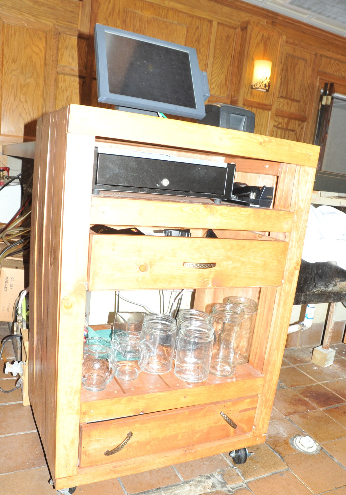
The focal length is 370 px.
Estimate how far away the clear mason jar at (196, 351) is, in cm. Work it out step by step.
Opposite edges: (197, 321), (190, 382)
True size ≈ 18.9 cm
Apparent size = sqrt((197 - 190)^2 + (382 - 321)^2) = 61 px
Depth = focal length * true size / apparent size = 370 * 18.9 / 61 = 114.6 cm
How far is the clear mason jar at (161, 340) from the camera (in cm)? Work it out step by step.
Opposite edges: (158, 313), (158, 374)
True size ≈ 19.1 cm
Apparent size = 374 - 313 = 61 px
Depth = focal length * true size / apparent size = 370 * 19.1 / 61 = 115.9 cm
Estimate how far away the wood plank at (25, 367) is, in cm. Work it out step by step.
Opposite edges: (24, 329), (26, 405)
True size ≈ 27.1 cm
Apparent size = sqrt((26 - 24)^2 + (405 - 329)^2) = 76 px
Depth = focal length * true size / apparent size = 370 * 27.1 / 76 = 131.9 cm
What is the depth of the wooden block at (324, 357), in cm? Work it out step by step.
Opposite edges: (312, 353), (333, 359)
True size ≈ 11.2 cm
Apparent size = sqrt((333 - 312)^2 + (359 - 353)^2) = 22 px
Depth = focal length * true size / apparent size = 370 * 11.2 / 22 = 188.4 cm
